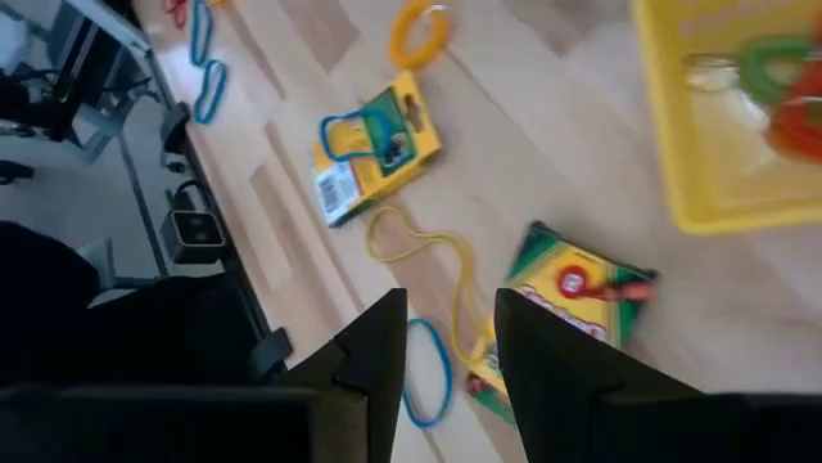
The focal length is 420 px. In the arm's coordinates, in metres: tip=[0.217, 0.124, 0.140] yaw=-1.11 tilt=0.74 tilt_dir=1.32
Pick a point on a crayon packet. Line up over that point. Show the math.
Crayon packet: pixel (540, 278)
Spot straight below the gripper: (576, 289)
Gap right in the picture ≈ -0.019 m
Gap up in the picture ≈ 0.006 m
Picture right, in the arm's axes = (cos(yaw), sin(yaw)) = (cos(-1.11), sin(-1.11)) = (0.445, -0.896)
Picture up, in the arm's axes = (-sin(yaw), cos(yaw)) = (0.896, 0.445)
Move = gap right × picture right + gap up × picture up = -0.019 × (0.445, -0.896) + 0.006 × (0.896, 0.445) = (-0.003, 0.020) m
Goal = tip + move = (0.217, 0.124) + (-0.003, 0.020) = (0.214, 0.144) m
Distance to move = √((-0.003)² + 0.020²) = 0.02022 m
Lined up before the move (within 0.02 m)? 0.02022 ≥ 0.02, so no
